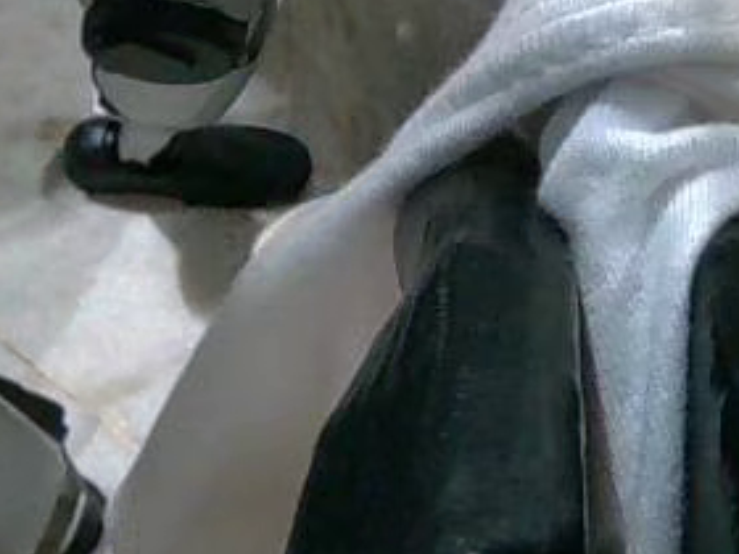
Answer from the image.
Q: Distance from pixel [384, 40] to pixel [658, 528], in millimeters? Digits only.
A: 905
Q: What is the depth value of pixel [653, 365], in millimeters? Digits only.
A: 69
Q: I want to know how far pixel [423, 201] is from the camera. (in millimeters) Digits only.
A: 87
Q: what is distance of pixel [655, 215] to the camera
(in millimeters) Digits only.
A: 73
